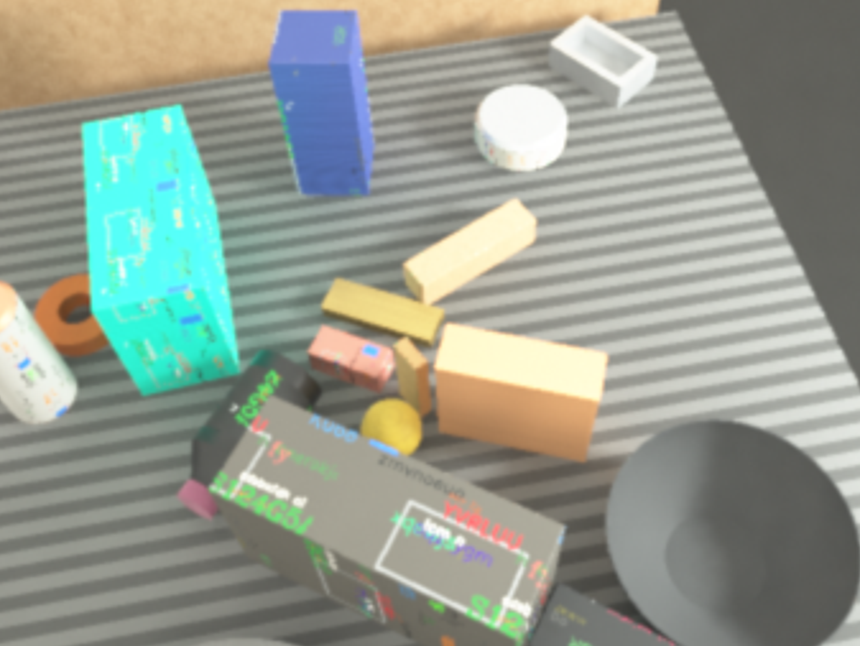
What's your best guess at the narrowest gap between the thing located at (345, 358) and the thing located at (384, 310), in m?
0.02
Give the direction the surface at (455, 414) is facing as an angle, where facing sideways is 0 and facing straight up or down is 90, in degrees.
0
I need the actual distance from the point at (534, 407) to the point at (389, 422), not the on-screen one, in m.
0.11
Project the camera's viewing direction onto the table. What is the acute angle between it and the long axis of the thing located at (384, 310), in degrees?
66
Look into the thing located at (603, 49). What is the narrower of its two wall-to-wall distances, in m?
0.04
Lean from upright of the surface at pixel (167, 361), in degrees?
0
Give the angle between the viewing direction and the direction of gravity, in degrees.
32
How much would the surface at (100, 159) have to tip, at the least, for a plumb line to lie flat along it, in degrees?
90
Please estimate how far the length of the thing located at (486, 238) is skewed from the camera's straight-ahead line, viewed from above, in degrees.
59
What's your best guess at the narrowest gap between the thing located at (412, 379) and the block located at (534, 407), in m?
0.01
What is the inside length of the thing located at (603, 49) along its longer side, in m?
0.07
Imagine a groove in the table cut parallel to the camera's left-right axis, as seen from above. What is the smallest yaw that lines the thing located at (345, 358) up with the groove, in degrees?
23
